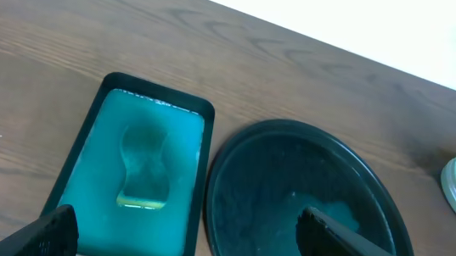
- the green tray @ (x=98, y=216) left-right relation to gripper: left
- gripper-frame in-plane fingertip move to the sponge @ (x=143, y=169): left by 6.5 cm / down by 16.7 cm
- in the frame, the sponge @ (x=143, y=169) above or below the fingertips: above
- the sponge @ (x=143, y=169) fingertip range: 31.9 cm
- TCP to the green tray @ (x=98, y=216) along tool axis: 20.3 cm
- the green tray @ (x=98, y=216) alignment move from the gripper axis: left by 12.0 cm / down by 20.1 cm
